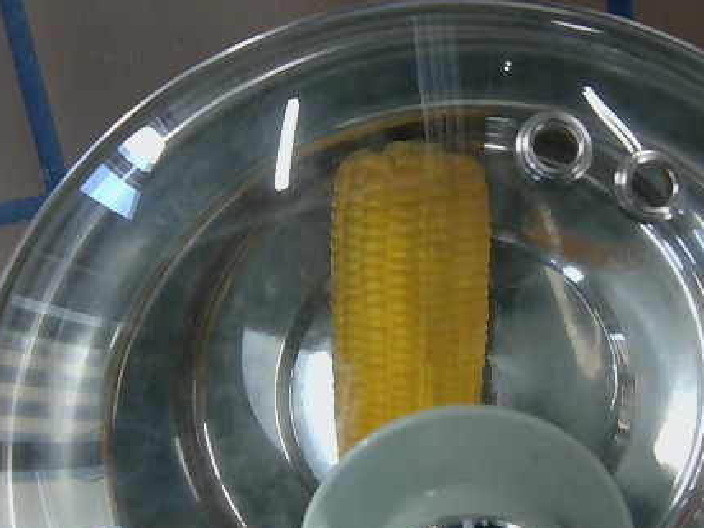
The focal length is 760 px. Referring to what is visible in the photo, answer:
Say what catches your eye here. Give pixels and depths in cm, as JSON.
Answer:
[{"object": "lid", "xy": [194, 318], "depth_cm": 24.1}]

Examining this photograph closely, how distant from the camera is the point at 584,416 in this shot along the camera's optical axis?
27.9 centimetres

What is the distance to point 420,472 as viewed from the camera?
0.151 meters

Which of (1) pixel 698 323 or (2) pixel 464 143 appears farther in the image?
(1) pixel 698 323

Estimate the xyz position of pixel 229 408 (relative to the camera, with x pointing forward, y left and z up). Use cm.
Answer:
(27.2, 4.3, -5.1)

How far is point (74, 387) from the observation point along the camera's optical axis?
0.689 feet

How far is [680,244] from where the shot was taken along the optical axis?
227 mm

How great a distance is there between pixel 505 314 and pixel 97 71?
0.629 ft

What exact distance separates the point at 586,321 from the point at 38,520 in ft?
0.618

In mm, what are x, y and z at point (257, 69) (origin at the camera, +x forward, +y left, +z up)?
(191, 23, 47)

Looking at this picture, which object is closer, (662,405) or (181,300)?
(181,300)

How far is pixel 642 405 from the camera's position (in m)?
0.269

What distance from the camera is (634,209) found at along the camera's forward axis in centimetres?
22.0

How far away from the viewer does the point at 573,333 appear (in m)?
0.277

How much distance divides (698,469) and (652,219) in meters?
0.094

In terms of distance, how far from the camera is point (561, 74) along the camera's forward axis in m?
0.192

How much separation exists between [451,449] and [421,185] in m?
0.094

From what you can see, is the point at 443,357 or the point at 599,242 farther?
the point at 599,242
